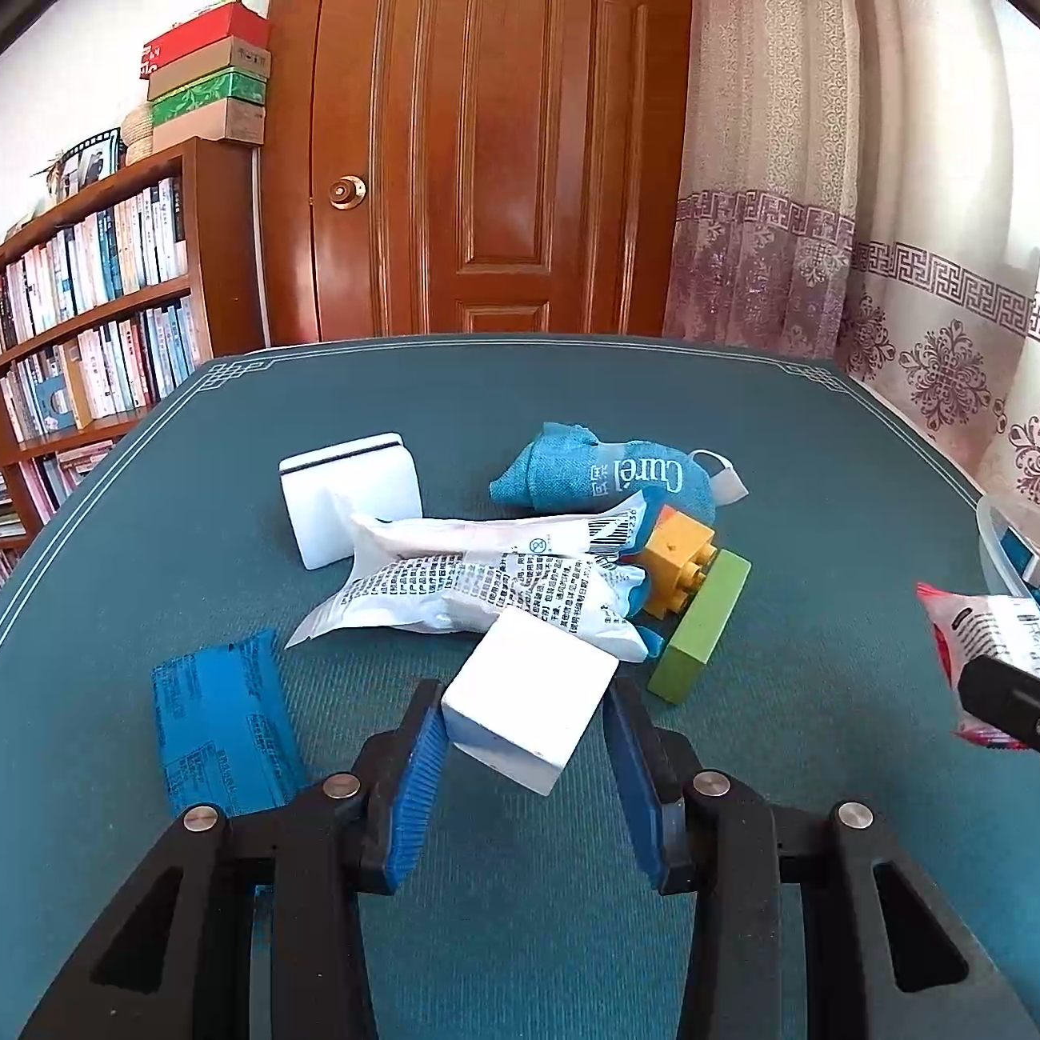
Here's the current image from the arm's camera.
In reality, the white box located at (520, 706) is 29 mm wide.
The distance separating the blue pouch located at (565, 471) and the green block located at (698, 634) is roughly 99 mm.
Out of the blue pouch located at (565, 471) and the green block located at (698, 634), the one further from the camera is the blue pouch.
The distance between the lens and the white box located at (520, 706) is 101 mm.
